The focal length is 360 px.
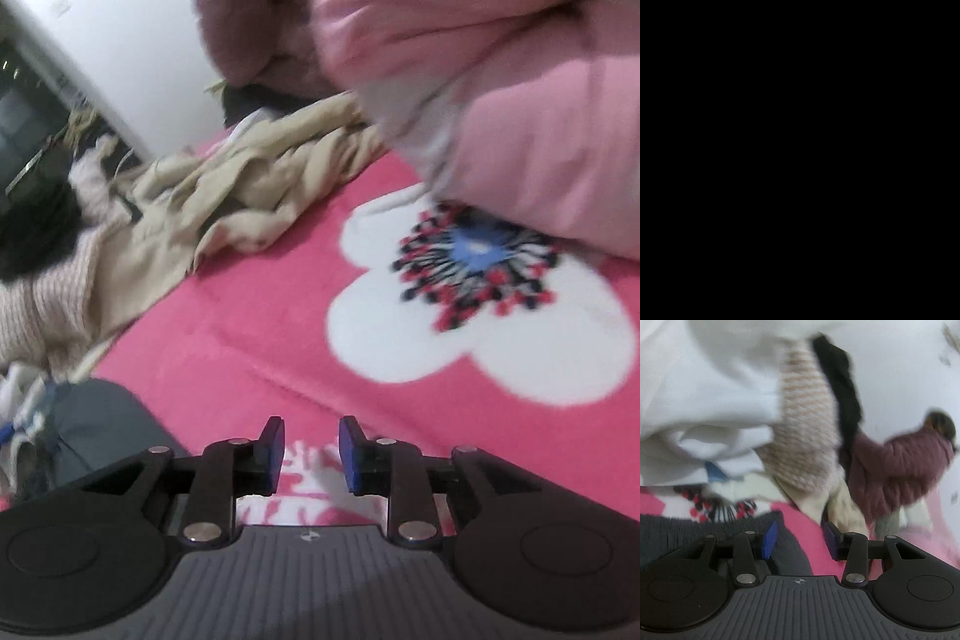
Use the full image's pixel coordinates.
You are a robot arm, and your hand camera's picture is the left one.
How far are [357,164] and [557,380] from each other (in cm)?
26.9

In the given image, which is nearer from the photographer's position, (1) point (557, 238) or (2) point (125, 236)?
(1) point (557, 238)

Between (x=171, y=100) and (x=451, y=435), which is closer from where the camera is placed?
(x=451, y=435)

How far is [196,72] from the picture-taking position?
4.401 feet

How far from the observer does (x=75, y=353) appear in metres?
0.395

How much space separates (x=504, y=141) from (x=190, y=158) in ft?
1.549

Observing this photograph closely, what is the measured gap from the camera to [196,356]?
0.296 meters

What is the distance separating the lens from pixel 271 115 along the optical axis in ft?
1.965

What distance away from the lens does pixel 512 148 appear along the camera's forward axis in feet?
0.478

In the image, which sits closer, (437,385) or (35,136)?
(437,385)

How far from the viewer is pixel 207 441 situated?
9.09 inches

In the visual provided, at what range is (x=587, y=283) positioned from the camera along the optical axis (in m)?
0.170

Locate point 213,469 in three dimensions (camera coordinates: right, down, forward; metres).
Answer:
(-0.024, 0.033, 0.075)

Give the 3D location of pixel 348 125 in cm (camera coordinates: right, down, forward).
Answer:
(3.0, -19.9, 33.8)

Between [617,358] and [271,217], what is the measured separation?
0.895ft

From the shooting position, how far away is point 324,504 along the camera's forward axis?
16.9 centimetres

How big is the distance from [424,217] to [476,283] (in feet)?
0.276
